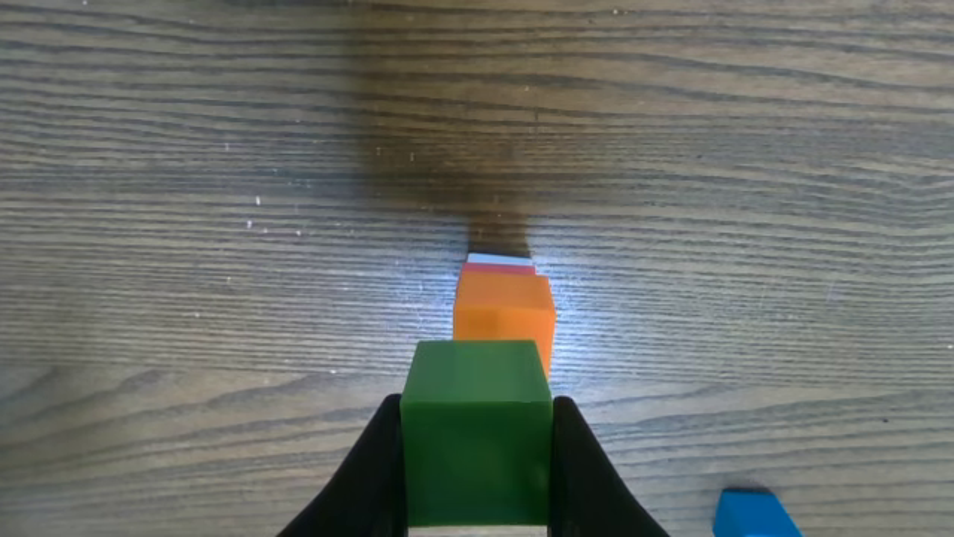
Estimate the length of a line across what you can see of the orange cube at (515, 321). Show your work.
Real size: about 2.8 cm
Endpoints: (453, 314), (554, 326)
Apparent size = sqrt((554 - 453)^2 + (326 - 314)^2) = 102 px
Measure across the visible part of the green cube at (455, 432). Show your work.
Real size: about 2.6 cm
Endpoints: (403, 433), (550, 431)
Apparent size = sqrt((550 - 403)^2 + (433 - 431)^2) = 147 px
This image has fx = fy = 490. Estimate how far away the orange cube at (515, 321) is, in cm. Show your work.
Depth = focal length * real size / apparent size = 490 * 2.8 / 102 = 13.5 cm
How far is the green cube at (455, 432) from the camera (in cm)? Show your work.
Depth = focal length * real size / apparent size = 490 * 2.6 / 147 = 8.7 cm
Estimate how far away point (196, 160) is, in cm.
19.3
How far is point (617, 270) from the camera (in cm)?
19.8
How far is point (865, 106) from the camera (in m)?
0.175
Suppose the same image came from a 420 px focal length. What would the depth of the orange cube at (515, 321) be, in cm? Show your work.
Depth = focal length * real size / apparent size = 420 * 2.8 / 102 = 11.5 cm
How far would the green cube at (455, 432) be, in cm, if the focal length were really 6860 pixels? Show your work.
Depth = focal length * real size / apparent size = 6860 * 2.6 / 147 = 121.3 cm
